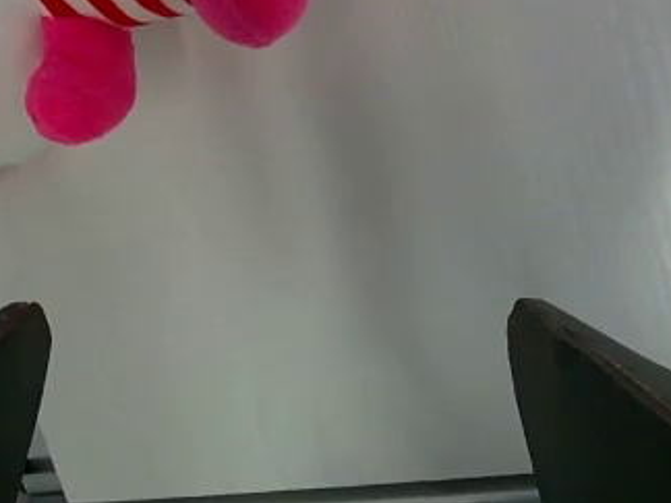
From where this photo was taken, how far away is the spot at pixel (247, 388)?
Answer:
about 307 millimeters
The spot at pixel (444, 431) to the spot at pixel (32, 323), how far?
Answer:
about 182 millimeters
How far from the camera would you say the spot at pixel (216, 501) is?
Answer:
about 329 millimeters
